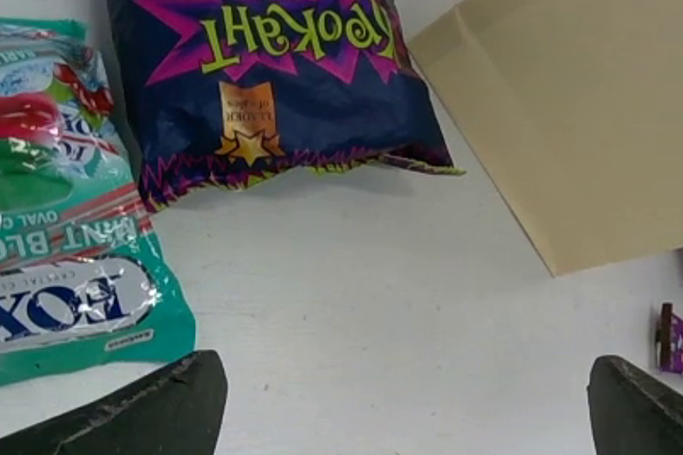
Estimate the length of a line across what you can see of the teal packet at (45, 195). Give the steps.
Real span ≈ 16.0 cm
Endpoints: (45, 22), (45, 374)
Span in the image = 374 - 22 = 352 px
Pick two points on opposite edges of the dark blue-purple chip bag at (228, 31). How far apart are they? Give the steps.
Real span ≈ 14.9 cm
Endpoints: (115, 45), (394, 12)
Span in the image = √((394 - 115)² + (45 - 12)²) = 281 px
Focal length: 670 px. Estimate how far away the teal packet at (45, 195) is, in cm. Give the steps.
Distance from the camera = focal length · real span / span in the image = 670 · 16.0 / 352 = 30.5 cm
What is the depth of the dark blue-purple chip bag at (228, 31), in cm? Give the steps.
Distance from the camera = focal length · real span / span in the image = 670 · 14.9 / 281 = 35.5 cm
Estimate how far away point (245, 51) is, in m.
0.323
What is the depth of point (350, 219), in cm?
41.5
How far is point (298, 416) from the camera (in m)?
0.370
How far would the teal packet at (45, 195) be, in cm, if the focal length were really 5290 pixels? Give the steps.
Distance from the camera = focal length · real span / span in the image = 5290 · 16.0 / 352 = 240.5 cm
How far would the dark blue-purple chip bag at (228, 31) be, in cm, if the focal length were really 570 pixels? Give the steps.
Distance from the camera = focal length · real span / span in the image = 570 · 14.9 / 281 = 30.2 cm
